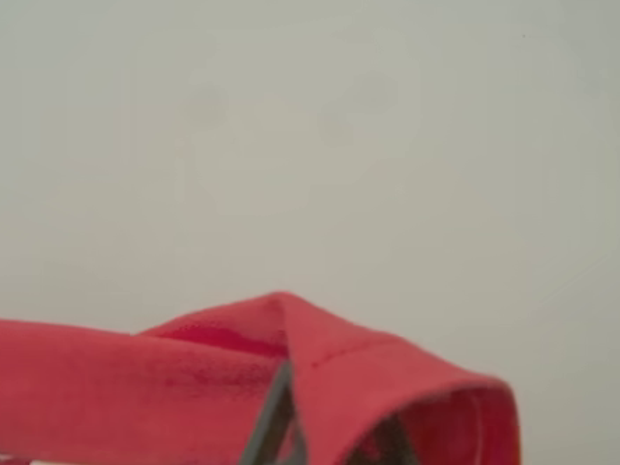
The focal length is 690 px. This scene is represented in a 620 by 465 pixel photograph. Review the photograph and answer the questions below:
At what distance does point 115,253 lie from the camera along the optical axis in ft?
1.379

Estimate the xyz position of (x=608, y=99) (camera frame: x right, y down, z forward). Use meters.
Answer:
(0.135, -0.060, 0.318)

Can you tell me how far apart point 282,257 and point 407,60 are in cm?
11.8

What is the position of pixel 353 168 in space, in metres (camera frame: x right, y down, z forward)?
(0.022, -0.032, 0.362)

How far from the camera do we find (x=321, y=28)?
0.383m

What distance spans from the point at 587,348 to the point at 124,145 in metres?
0.281

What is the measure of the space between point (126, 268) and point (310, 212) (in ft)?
0.401

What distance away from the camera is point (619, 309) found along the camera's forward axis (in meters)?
0.317

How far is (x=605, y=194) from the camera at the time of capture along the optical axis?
1.032 feet

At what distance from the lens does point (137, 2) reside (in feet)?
1.370

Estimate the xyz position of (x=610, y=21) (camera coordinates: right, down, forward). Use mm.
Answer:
(139, -97, 330)

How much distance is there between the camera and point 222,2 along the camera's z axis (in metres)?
0.403

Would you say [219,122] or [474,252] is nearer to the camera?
[474,252]

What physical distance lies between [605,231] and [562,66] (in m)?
0.079

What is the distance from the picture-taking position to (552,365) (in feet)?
1.080

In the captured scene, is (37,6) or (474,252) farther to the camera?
(37,6)

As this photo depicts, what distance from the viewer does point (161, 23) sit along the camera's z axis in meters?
0.414

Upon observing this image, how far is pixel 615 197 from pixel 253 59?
0.202 metres

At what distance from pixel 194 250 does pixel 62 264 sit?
0.093 metres

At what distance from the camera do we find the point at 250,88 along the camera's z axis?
1.288ft
